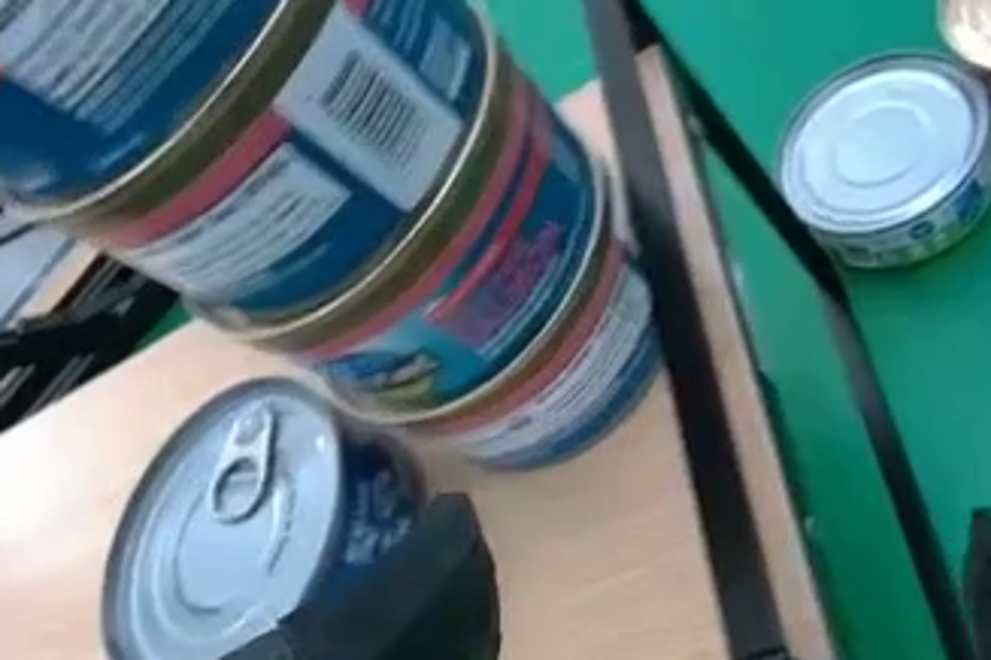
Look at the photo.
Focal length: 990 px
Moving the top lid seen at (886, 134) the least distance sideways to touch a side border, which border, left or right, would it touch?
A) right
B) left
A) right

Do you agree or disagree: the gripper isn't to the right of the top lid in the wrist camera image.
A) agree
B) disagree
A) agree

